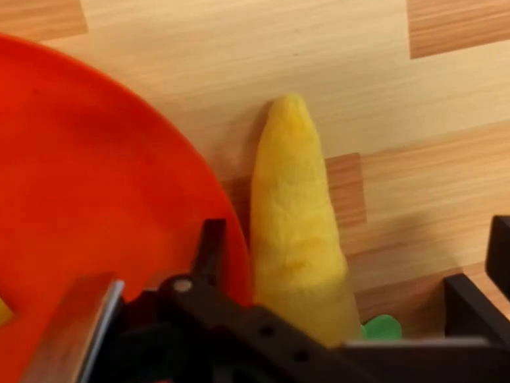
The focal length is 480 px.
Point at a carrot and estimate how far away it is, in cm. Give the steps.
Location: (295, 220)
Endpoints: (249, 233), (335, 215)
Size in the image = √((335 − 249)² + (233 − 215)²) = 88 px
Real size ≈ 3.3 cm
Depth = focal length × real size / size in the image = 480 × 3.3 / 88 = 18.0 cm
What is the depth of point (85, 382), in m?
0.085
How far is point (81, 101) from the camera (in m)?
0.172
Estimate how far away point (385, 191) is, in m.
0.201
